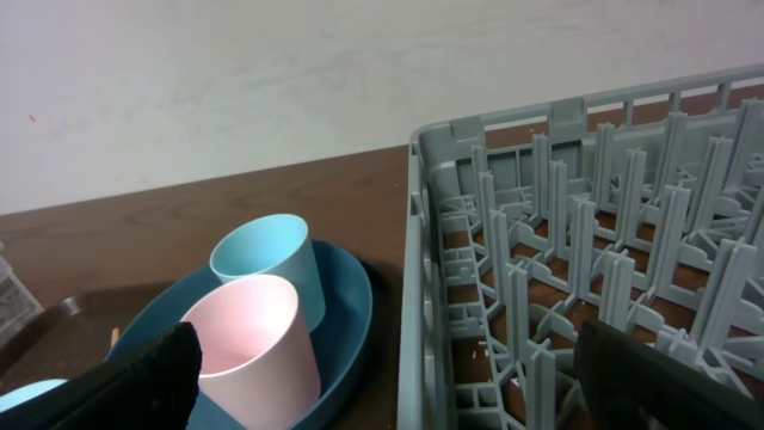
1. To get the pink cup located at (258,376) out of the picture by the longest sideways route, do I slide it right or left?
right
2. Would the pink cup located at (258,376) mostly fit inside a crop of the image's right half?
no
